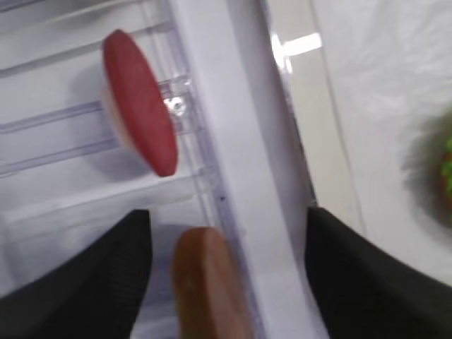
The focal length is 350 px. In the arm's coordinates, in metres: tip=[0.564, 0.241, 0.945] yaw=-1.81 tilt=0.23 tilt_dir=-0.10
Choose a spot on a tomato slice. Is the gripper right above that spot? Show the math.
Tomato slice: pixel (134, 86)
Going straight down, the gripper lands at: (232, 166)
Error right in the picture ≈ -0.049 m
Error up in the picture ≈ 0.054 m
Picture right, in the arm's axes = (cos(yaw), sin(yaw)) = (cos(-1.81), sin(-1.81)) = (-0.237, -0.972)
Picture up, in the arm's axes = (-sin(yaw), cos(yaw)) = (0.972, -0.237)
Move = error right · picture right + error up · picture up = -0.049 · (-0.237, -0.972) + 0.054 · (0.972, -0.237) = (0.064, 0.035) m
Goal = tip + move = (0.564, 0.241) + (0.064, 0.035) = (0.628, 0.276) m
Distance to move = √(0.064² + 0.035²) = 0.073 m
Lined up (within 0.02 m)? 0.073 ≥ 0.02, so no
